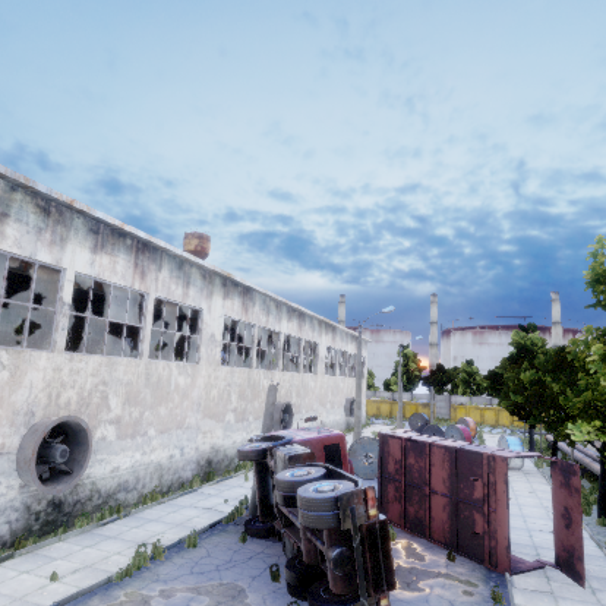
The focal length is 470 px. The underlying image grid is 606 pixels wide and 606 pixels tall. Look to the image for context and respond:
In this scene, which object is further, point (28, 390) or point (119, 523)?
point (119, 523)

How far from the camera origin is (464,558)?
1409 cm

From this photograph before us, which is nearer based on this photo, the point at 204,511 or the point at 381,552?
the point at 381,552

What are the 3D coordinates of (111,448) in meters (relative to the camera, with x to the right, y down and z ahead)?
(-6.74, 5.15, 16.39)

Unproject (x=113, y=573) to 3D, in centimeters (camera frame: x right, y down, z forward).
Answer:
(-472, 672, 1159)

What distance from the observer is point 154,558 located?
1245cm

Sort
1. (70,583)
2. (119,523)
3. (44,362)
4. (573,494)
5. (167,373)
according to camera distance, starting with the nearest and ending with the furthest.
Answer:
(70,583)
(573,494)
(44,362)
(119,523)
(167,373)

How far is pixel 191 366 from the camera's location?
21094 mm

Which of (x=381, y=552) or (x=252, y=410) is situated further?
(x=252, y=410)

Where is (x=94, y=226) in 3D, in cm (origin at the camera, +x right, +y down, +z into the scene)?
(-708, -258, 1568)

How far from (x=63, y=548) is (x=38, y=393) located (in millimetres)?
4373

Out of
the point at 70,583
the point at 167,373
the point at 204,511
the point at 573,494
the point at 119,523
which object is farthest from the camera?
the point at 167,373

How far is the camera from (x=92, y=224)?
51.2 feet

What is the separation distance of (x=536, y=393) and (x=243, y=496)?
41.9 ft

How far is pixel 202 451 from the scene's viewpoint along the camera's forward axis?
2196cm

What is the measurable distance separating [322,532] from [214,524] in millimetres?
6051

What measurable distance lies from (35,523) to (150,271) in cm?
924

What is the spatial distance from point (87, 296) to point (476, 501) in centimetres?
2886

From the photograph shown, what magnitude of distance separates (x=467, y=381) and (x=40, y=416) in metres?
69.2

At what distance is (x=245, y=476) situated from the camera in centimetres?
2249

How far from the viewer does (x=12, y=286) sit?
28629 mm

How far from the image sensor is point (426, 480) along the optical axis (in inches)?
614

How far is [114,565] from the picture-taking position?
39.5ft
